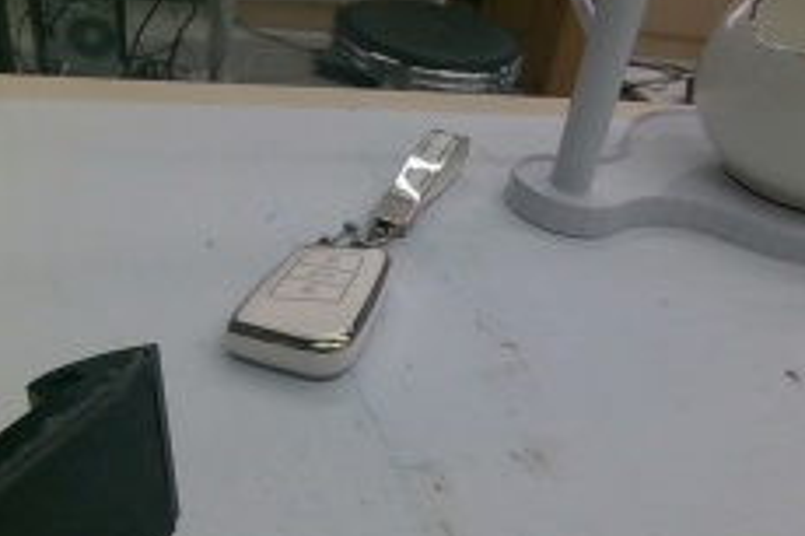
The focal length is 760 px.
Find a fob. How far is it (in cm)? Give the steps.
Position in the image: (302, 324)
Edges: (260, 286), (369, 323)
Span in the image = √((369 − 260)² + (323 − 286)²) = 115 px
Actual span ≈ 3.9 cm
Distance = focal length × actual span / span in the image = 760 × 3.9 / 115 = 25.8 cm
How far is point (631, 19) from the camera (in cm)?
31.7
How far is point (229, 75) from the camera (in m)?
1.758
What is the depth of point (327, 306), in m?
0.250
